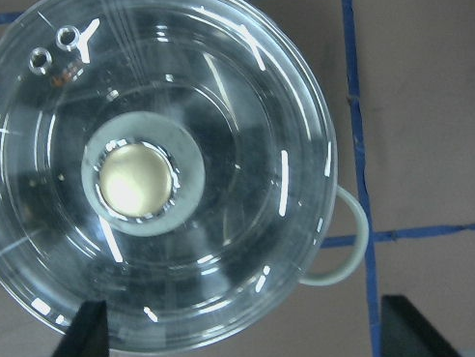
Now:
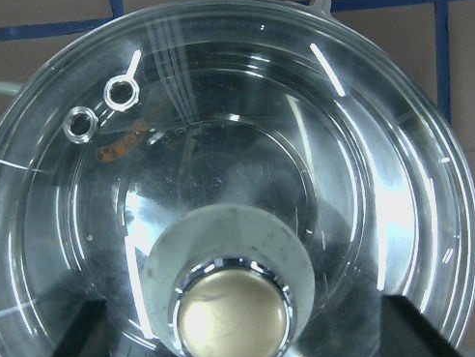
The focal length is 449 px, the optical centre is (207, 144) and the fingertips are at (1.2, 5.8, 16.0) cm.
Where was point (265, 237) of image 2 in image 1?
[167, 135]
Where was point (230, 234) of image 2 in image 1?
[140, 129]
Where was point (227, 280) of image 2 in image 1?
[132, 151]
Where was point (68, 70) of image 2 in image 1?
[33, 26]
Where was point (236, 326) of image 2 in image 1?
[136, 181]
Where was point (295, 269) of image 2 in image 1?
[189, 158]
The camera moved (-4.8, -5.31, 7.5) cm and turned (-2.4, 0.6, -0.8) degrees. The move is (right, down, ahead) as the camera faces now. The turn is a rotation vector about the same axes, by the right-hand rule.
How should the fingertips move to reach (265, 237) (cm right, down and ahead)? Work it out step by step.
Match in image 1: (167, 135)
Lens distortion: small
With the camera's turn undone = (167, 135) rotated by (2.4, -0.6, 0.8) degrees = (162, 116)
Parallax in y = 116 - 237 = -121 px
Pixels from centre = 116 - 144 = -28 px
Depth = (focal length * move down - pixels from centre * move ahead) / parallax = (449 * (-5.31) - (-28) * 7.5) / (-121) = (-2384.19 - (-210)) / (-121) = -2174.19 / (-121) = 18.0 cm
Right of the camera = (x - centre x) * depth / focal length = (265 - 207) * 18.0 / 449 = 2.3 cm
Down from the camera = (y - centre y) * depth / focal length = (237 - 144) * 18.0 / 449 = 3.7 cm
Offset = (right, down, depth) - fingertips = (2.3, 3.7, 18.0) - (1.2, 5.8, 16.0) = (1.1, -2.1, 2.0) cm
Between the fingers? no
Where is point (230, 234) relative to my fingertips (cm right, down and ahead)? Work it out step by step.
Match in image 1: (140, 129)
Lens distortion: small
With the camera's turn undone = (140, 129) rotated by (2.4, -0.6, 0.8) degrees = (135, 109)
Parallax in y = 109 - 234 = -125 px
Pixels from centre = 109 - 144 = -35 px
Depth = (focal length * move down - pixels from centre * move ahead) / parallax = (449 * (-5.31) - (-35) * 7.5) / (-125) = (-2384.19 - (-262.5)) / (-125) = -2121.69 / (-125) = 17.0 cm
Right of the camera = (x - centre x) * depth / focal length = (230 - 207) * 17.0 / 449 = 0.9 cm
Down from the camera = (y - centre y) * depth / focal length = (234 - 144) * 17.0 / 449 = 3.4 cm
Offset = (right, down, depth) - fingertips = (0.9, 3.4, 17.0) - (1.2, 5.8, 16.0) = (-0.3, -2.4, 1.0) cm
Between the fingers? no
